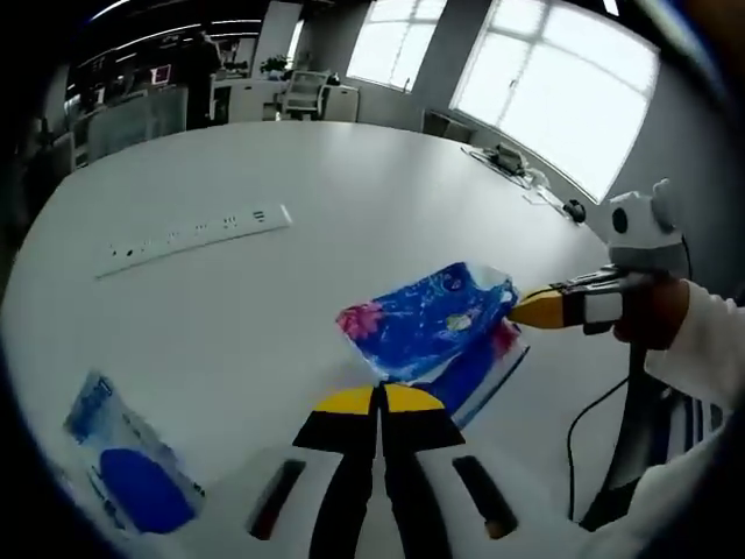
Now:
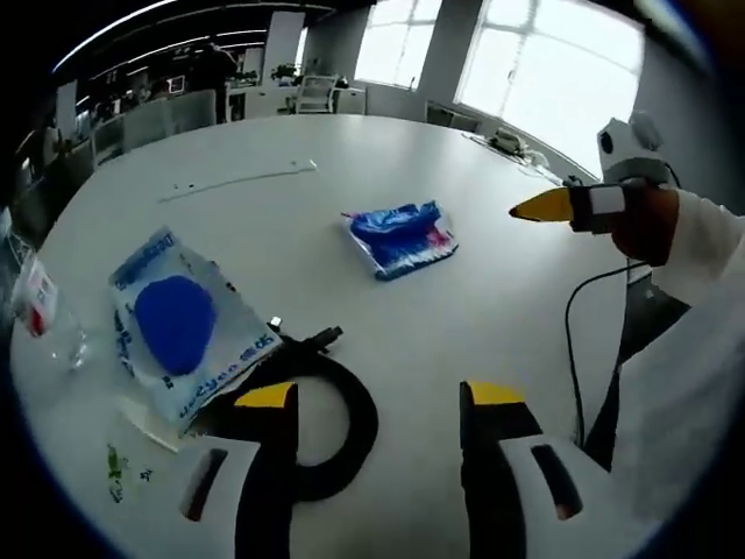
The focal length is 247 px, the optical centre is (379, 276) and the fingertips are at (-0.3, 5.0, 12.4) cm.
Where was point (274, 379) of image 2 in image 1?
out of view
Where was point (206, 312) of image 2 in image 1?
[183, 509]
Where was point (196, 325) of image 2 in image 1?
[175, 522]
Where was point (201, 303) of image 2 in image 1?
[174, 496]
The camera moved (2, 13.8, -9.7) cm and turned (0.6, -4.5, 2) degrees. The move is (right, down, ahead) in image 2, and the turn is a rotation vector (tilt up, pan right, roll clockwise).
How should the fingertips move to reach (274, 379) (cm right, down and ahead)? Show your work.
In image 1: out of view, so can't triangulate
Depth ≈ 15.2 cm
Right of the camera ≈ -7.5 cm
Down from the camera ≈ 7.2 cm
Offset = (right, down, depth) - fingertips = (-7.5, 7.2, 15.2) - (-0.3, 5.0, 12.4) = (-7.2, 2.2, 2.8) cm
If I closed now, would that point be between the fingertips? no
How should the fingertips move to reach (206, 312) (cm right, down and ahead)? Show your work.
In image 1: (183, 509)
Lens distortion: too large to triangulate
Depth ≈ 16.8 cm
Right of the camera ≈ -14.5 cm
Down from the camera ≈ 3.0 cm
Offset = (right, down, depth) - fingertips = (-14.5, 3.0, 16.8) - (-0.3, 5.0, 12.4) = (-14.2, -2.0, 4.4) cm
If I closed now, would that point be between the fingertips? no
